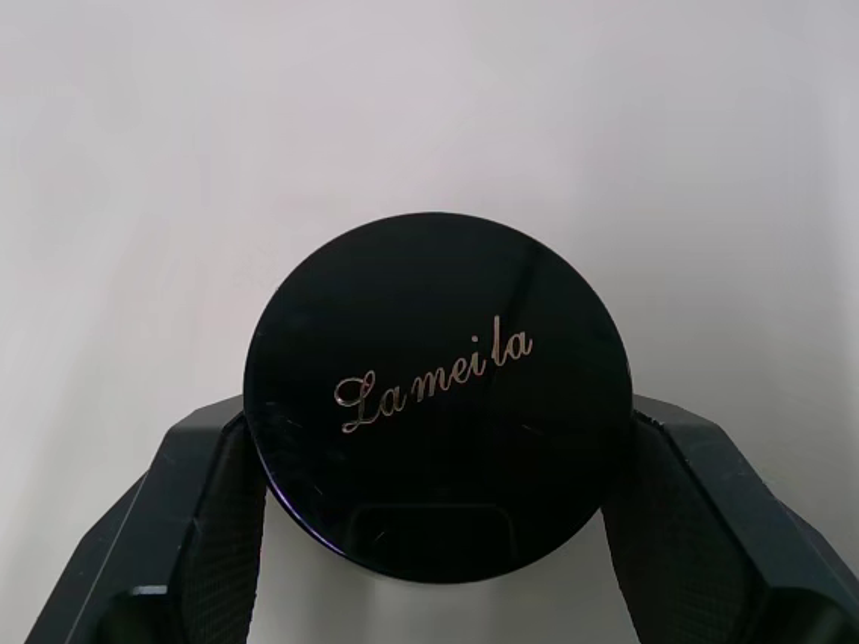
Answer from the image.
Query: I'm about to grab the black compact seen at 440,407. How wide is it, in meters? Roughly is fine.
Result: Approximately 0.05 m.
